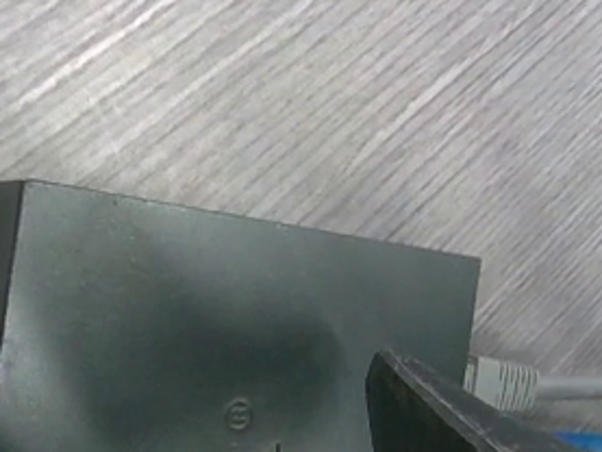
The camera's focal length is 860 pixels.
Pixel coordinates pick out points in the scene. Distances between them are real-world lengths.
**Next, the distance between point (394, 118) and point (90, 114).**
0.07 metres.

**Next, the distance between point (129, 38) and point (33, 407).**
0.07 metres.

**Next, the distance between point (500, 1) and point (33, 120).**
0.12 metres.

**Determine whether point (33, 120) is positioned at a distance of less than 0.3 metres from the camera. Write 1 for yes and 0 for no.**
1

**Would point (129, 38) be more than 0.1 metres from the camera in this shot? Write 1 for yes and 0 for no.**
1

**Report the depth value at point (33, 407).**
0.13 metres.

